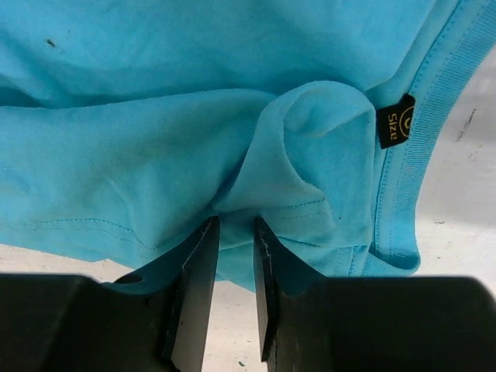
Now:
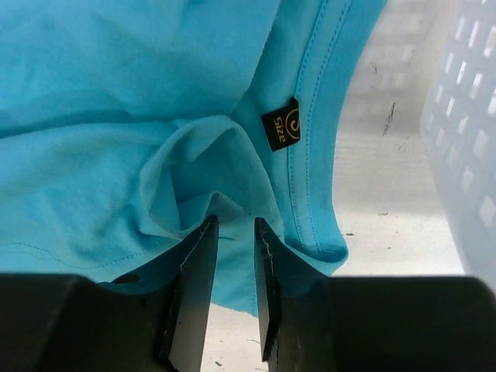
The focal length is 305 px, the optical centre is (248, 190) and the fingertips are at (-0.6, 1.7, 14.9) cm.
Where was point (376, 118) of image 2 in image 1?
[453, 124]
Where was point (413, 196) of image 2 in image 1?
[473, 206]
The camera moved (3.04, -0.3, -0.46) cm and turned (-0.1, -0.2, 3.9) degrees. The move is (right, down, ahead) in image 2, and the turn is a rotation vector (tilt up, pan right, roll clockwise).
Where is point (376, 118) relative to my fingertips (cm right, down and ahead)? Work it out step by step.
In image 1: (453, 124)
Lens distortion: small
Corrected for the turn = (453, 124) rotated by (0.1, 0.2, -3.9) degrees = (450, 109)
Shift in x = 450 - 376 = 74 px
Pixels from centre = 450 - 248 = 202 px
Depth = (focal length * move right - pixels from centre * move ahead) / shift = (305 * 3.04 - 202 * (-0.46)) / 74 = (927.2 - (-92.92)) / 74 = 1020.12 / 74 = 13.8 cm
Right of the camera = (x - centre x) * depth / focal length = (376 - 248) * 13.8 / 305 = 5.8 cm
Down from the camera = (y - centre y) * depth / focal length = (118 - 190) * 13.8 / 305 = -3.3 cm
From the fingertips = (right, down, depth) - fingertips = (5.8, -3.3, 13.8) - (-0.6, 1.7, 14.9) = (6.4, -5.0, -1.1) cm
Between the fingers? no
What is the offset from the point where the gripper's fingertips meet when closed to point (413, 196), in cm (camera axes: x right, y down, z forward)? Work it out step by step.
In image 1: (473, 206)
Lens distortion: small
Corrected for the turn = (473, 206) rotated by (0.1, 0.2, -3.9) degrees = (475, 190)
Shift in x = 475 - 413 = 62 px
Pixels from centre = 475 - 248 = 227 px
Depth = (focal length * move right - pixels from centre * move ahead) / shift = (305 * 3.04 - 227 * (-0.46)) / 62 = (927.2 - (-104.42)) / 62 = 1031.62 / 62 = 16.6 cm
Right of the camera = (x - centre x) * depth / focal length = (413 - 248) * 16.6 / 305 = 9.0 cm
Down from the camera = (y - centre y) * depth / focal length = (196 - 190) * 16.6 / 305 = 0.3 cm
From the fingertips = (right, down, depth) - fingertips = (9.0, 0.3, 16.6) - (-0.6, 1.7, 14.9) = (9.6, -1.4, 1.7) cm
Between the fingers? no
